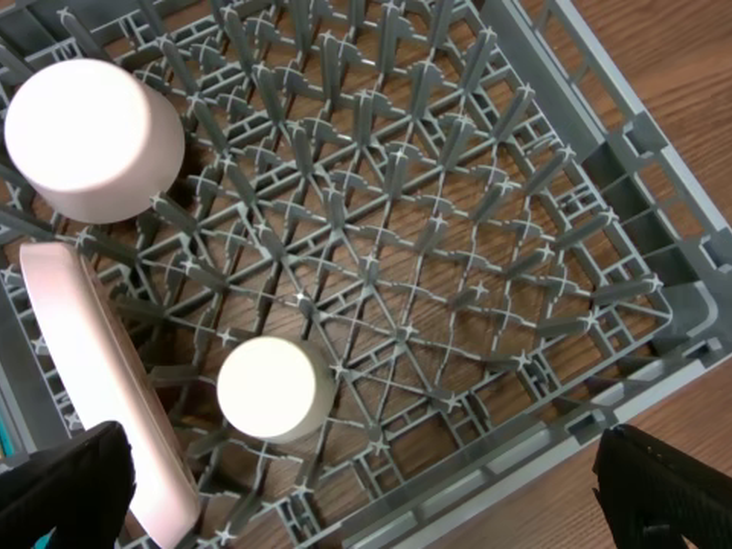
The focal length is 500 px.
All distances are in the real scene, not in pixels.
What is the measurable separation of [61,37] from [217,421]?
0.359 meters

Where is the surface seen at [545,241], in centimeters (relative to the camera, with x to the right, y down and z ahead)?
(14.7, -2.7, 40.7)

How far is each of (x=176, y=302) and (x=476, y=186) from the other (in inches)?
10.61

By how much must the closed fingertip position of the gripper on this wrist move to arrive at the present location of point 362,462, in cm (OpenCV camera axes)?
(-0.3, 11.0, 28.3)

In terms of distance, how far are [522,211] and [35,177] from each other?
364 mm

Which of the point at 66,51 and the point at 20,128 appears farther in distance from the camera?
the point at 66,51

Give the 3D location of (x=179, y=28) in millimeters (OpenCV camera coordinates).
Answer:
(-170, -224, 446)

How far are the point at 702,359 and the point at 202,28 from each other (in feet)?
1.546

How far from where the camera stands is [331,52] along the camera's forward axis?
0.381 m

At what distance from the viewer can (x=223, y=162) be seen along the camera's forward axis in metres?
0.415

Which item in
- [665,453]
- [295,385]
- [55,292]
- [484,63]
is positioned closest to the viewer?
[665,453]

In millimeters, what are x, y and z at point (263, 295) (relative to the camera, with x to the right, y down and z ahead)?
(-83, 16, 397)

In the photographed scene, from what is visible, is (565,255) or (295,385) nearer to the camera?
(295,385)

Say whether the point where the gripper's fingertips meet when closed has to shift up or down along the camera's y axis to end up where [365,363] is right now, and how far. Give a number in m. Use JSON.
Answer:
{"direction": "down", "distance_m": 0.036}

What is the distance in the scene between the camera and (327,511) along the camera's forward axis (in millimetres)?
380

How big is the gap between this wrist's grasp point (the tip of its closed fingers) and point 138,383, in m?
0.165

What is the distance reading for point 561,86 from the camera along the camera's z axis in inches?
15.14

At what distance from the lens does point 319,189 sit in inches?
16.32

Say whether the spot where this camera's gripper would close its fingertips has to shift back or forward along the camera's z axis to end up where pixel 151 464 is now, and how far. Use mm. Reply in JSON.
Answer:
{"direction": "forward", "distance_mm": 123}

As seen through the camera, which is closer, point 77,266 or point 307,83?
point 77,266

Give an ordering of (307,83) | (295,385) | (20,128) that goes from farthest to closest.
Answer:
1. (307,83)
2. (20,128)
3. (295,385)

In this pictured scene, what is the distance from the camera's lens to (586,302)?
1.339 ft

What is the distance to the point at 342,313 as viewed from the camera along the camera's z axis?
39.9 centimetres

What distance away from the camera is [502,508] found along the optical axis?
38.7 centimetres

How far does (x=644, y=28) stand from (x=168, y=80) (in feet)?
1.446

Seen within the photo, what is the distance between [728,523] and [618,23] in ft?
1.703

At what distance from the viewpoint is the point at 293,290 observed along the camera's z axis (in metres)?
0.406
